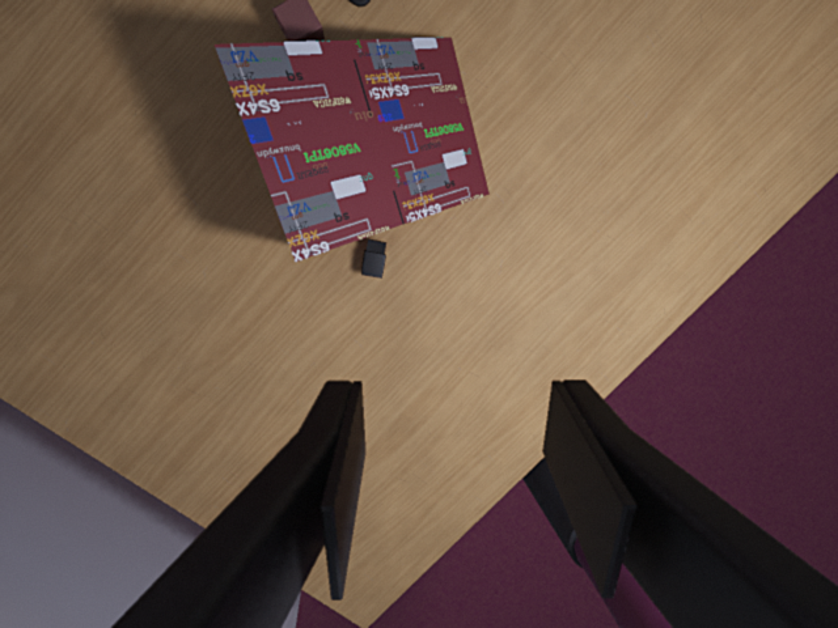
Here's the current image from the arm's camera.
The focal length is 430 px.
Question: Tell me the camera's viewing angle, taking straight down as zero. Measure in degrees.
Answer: 15 degrees

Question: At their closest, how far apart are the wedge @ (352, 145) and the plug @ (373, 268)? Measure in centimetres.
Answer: 0.6 cm

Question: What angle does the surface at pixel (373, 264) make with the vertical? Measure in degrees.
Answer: 90 degrees

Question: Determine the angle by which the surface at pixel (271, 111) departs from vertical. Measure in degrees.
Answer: 59 degrees

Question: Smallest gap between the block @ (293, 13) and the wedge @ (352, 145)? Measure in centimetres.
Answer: 1.8 cm

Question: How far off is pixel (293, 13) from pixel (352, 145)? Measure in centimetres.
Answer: 12.2 cm

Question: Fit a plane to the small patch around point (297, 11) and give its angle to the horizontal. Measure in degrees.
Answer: 0 degrees

